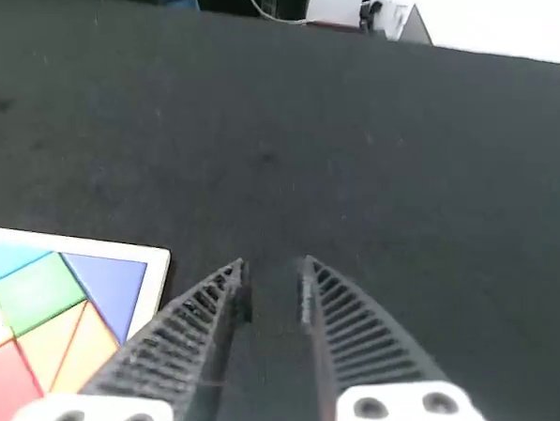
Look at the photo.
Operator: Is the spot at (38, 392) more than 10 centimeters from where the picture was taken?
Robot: yes
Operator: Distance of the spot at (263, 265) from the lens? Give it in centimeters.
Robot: Approximately 25.1 centimeters.
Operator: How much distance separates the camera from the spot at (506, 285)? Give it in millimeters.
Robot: Roughly 266 millimeters.
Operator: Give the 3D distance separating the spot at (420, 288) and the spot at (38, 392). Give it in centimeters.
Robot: My estimate is 20.6 centimeters.
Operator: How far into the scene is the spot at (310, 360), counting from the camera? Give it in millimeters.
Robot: 225 millimeters from the camera.
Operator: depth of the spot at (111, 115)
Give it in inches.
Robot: The depth is 12.0 inches.
